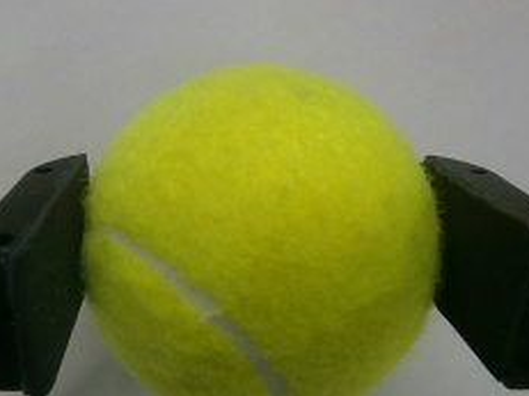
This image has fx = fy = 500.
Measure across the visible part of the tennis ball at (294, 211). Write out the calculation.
Physical size ≈ 6.8 cm
Endpoints: (133, 373), (386, 121)
Size in pixels = √((386 - 133)² + (373 - 121)²) = 357 px
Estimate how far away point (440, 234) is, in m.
0.100
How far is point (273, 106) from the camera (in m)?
0.088
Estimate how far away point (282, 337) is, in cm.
8.1
